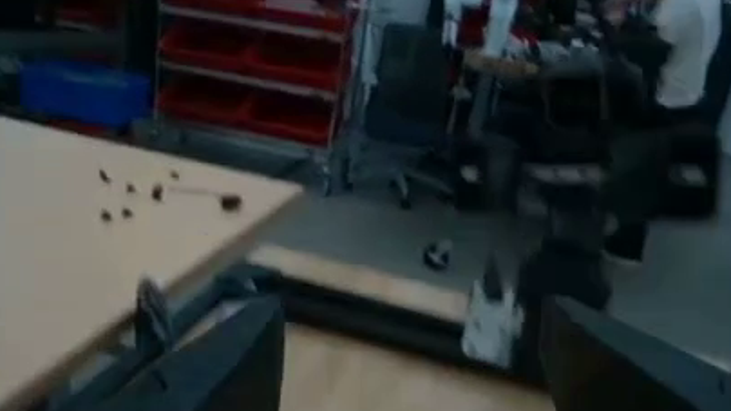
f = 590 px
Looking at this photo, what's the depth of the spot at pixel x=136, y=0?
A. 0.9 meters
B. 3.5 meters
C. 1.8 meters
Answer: B
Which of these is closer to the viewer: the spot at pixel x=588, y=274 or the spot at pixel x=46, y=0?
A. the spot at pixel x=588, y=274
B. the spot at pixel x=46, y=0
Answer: A
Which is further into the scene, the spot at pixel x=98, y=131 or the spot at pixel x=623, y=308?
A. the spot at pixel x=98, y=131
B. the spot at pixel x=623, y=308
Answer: A
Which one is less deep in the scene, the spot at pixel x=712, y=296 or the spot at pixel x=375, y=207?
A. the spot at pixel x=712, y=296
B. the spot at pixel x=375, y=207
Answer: A
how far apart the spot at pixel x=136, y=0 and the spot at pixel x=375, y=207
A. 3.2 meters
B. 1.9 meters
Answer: B
